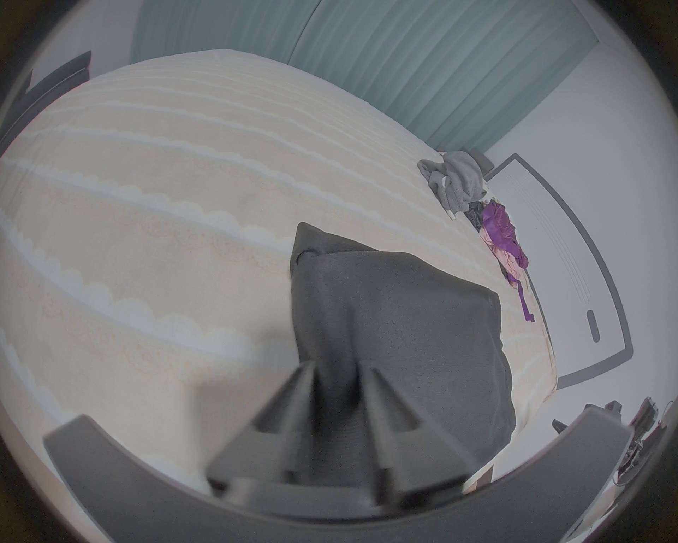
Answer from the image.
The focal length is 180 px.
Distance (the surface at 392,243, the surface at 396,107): 148.3 cm.
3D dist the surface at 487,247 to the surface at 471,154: 138.8 cm.
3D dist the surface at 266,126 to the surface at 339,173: 12.2 cm.
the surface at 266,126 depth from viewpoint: 19.7 cm.
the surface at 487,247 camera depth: 46.6 cm.
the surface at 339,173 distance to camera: 21.7 cm.
